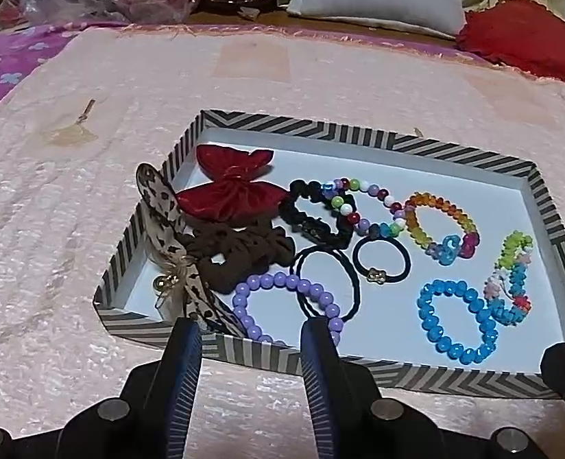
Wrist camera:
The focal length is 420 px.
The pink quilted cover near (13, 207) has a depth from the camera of 32.9 cm.
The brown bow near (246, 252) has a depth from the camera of 27.4 cm.
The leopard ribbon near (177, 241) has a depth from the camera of 27.6 cm.
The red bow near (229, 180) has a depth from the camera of 33.2 cm.
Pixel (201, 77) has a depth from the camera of 51.0 cm.
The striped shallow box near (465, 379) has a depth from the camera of 21.3 cm.
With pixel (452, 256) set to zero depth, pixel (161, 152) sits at 8.7 cm.
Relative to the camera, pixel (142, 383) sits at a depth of 9.0 cm.
